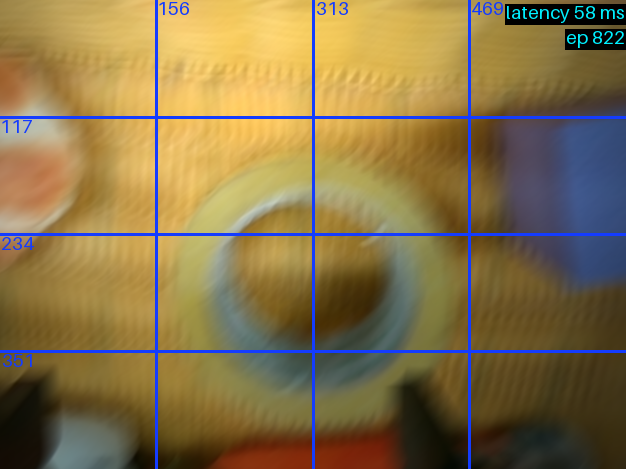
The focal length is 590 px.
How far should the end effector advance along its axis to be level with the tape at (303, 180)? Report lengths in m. Approx. 0.061 metres.
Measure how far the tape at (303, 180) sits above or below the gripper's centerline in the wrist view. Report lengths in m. 0.061 metres up.
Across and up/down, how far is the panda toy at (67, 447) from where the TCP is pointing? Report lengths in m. 0.077 metres left, 0.062 metres down.
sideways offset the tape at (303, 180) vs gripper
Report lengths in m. 0.027 metres right.
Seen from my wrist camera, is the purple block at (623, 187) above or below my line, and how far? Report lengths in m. 0.060 metres up.
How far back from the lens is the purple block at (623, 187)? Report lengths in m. Approx. 0.201 metres.
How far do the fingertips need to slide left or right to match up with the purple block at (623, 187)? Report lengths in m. 0.137 metres right.
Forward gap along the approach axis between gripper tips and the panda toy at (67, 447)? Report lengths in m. Approx. 0.093 metres.
